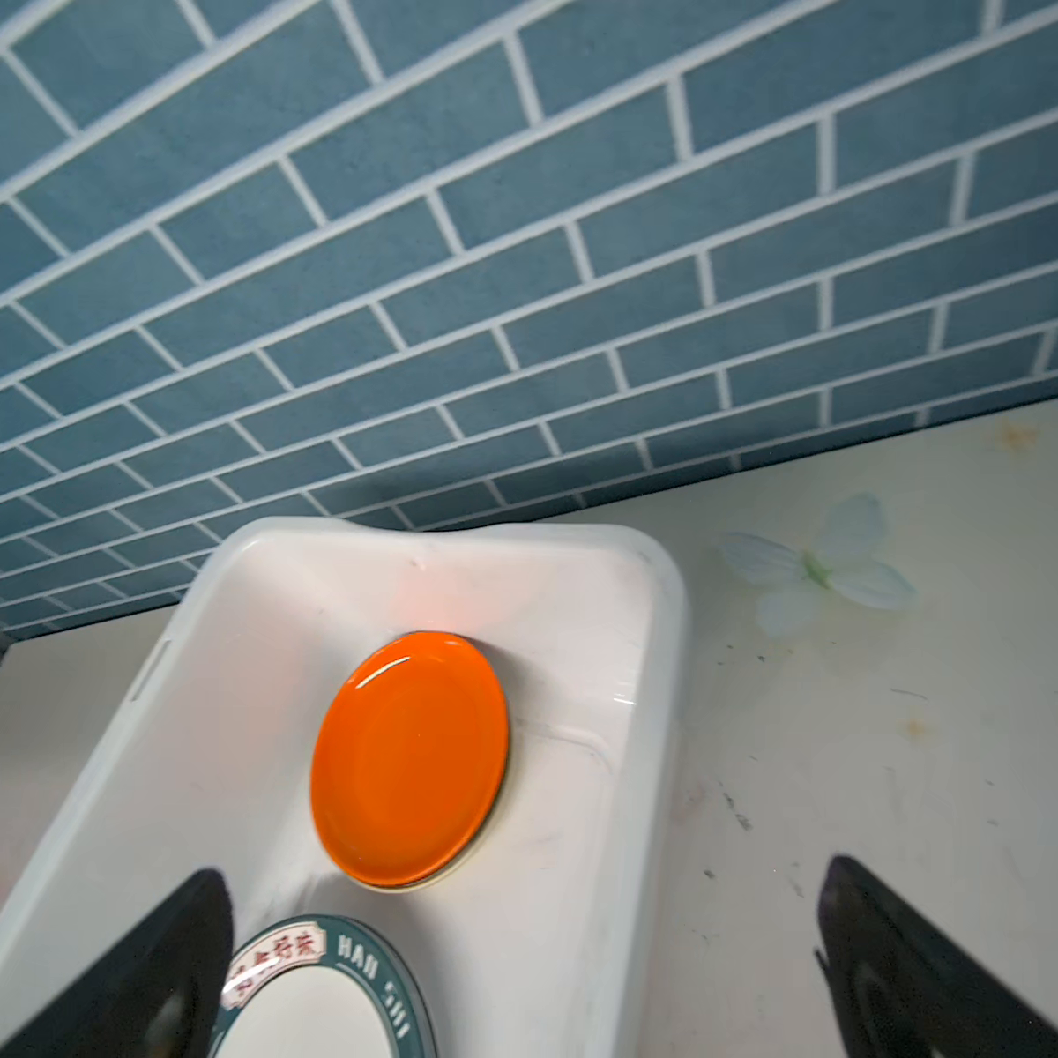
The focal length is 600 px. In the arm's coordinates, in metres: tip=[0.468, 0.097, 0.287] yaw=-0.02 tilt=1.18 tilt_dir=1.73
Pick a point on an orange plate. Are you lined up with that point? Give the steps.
Orange plate: at (410, 760)
Where the gripper would land if lowered straight down: (726, 1005)
Gap right in the picture ≈ -0.172 m
Gap up in the picture ≈ 0.129 m
Picture right, in the arm's axes = (cos(yaw), sin(yaw)) = (cos(-0.02), sin(-0.02)) = (1.000, -0.020)
Picture up, in the arm's axes = (-sin(yaw), cos(yaw)) = (0.020, 1.000)
Move = gap right · picture right + gap up · picture up = -0.172 · (1.000, -0.020) + 0.129 · (0.020, 1.000) = (-0.169, 0.132) m
Target = tip + move = (0.468, 0.097) + (-0.169, 0.132) = (0.299, 0.229) m
Length of the move = √((-0.169)² + 0.132²) = 0.214 m
Lined up (within 0.02 m)? 0.214 ≥ 0.02, so no
